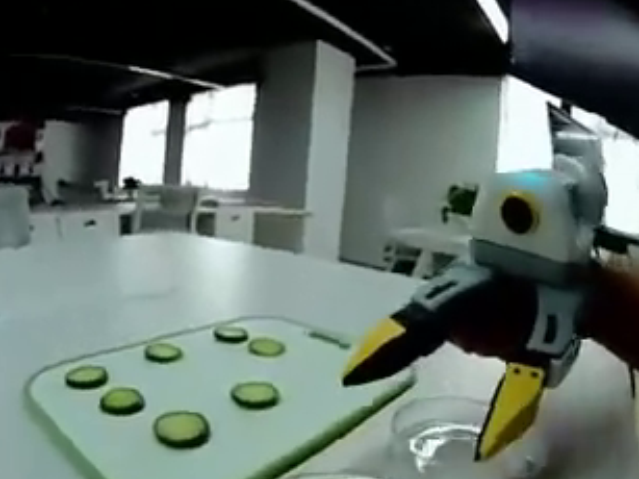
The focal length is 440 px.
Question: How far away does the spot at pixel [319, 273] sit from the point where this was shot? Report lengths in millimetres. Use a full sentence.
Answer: The camera is separated from the spot at pixel [319, 273] by 809 mm.

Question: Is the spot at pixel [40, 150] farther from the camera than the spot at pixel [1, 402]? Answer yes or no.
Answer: yes

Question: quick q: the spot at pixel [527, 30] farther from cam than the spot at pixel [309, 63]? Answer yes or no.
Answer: no

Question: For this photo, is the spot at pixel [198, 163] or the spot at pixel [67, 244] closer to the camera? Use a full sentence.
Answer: Measured from the camera, the closer of the spot at pixel [198, 163] and the spot at pixel [67, 244] is the spot at pixel [67, 244].

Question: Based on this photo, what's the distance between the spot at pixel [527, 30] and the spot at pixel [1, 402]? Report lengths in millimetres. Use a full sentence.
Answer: The segment joining the spot at pixel [527, 30] and the spot at pixel [1, 402] has a length of 1002 mm.

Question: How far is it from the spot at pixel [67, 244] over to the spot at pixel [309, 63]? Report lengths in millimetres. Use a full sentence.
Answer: The distance from the spot at pixel [67, 244] to the spot at pixel [309, 63] is 4180 mm.

